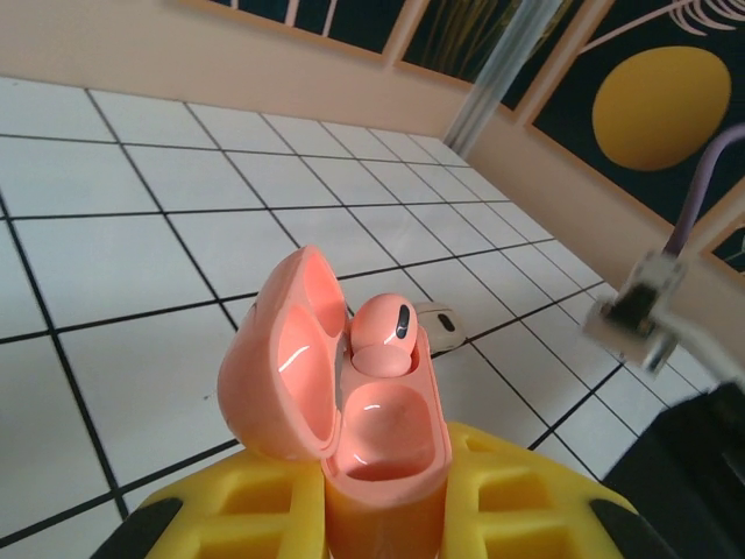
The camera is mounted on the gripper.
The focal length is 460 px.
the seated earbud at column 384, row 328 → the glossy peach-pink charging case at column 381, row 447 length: 0.027 m
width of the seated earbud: 0.015 m
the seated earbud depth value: 0.097 m
